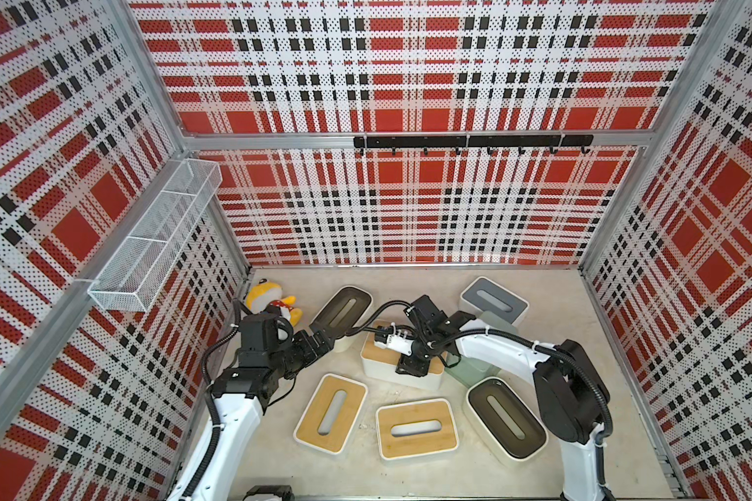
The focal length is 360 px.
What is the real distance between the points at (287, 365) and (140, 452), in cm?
42.4
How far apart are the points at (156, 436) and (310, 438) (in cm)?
35.9
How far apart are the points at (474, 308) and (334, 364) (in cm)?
43.4
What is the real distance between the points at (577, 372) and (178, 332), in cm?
91.5
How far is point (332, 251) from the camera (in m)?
1.249
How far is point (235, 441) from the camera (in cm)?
48.4
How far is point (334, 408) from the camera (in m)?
0.908
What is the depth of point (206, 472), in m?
0.439
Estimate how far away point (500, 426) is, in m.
0.825
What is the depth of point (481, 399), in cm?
86.0
